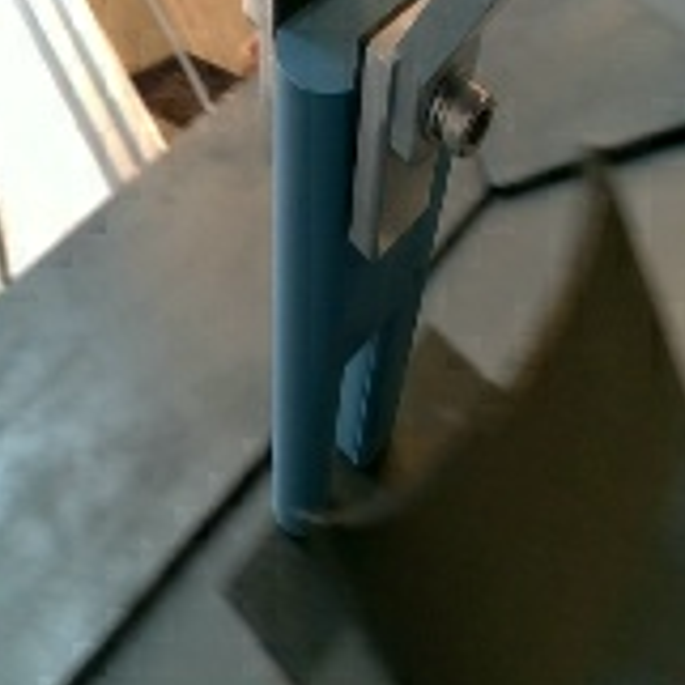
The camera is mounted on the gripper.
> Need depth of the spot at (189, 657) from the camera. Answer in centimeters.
29.0cm
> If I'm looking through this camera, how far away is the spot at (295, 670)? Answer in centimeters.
22.1cm
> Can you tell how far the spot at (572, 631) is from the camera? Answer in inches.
6.9in
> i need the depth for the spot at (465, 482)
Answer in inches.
6.1in
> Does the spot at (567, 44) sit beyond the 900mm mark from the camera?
no
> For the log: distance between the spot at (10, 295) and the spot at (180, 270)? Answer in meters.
0.113m
